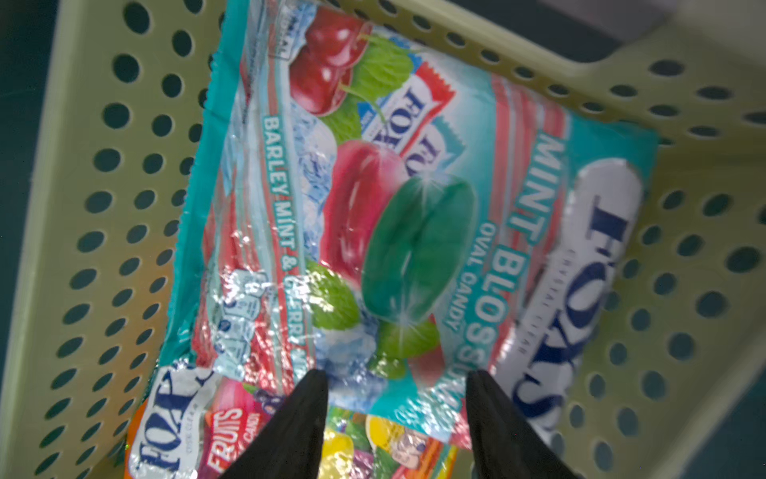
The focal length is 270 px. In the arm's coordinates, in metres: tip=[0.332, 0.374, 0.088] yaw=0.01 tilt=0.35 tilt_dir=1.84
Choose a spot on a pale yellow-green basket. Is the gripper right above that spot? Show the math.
Pale yellow-green basket: pixel (676, 353)
Going straight down, the gripper lands at: (393, 377)
Error right in the image: about 0.099 m
Error up in the image: about 0.012 m
Image right, in the arm's axes = (cos(yaw), sin(yaw)) = (cos(0.01), sin(0.01)) = (1.000, 0.010)
Image up, in the arm's axes = (-sin(yaw), cos(yaw)) = (-0.010, 1.000)
Move = error right * image right + error up * image up = 0.099 * (1.000, 0.010) + 0.012 * (-0.010, 1.000) = (0.099, 0.013) m
Goal = tip + move = (0.332, 0.374) + (0.099, 0.013) = (0.431, 0.387) m
Length of the move = sqrt(0.099^2 + 0.013^2) = 0.100 m
Lined up (within 0.02 m)? 0.100 >= 0.02, so no
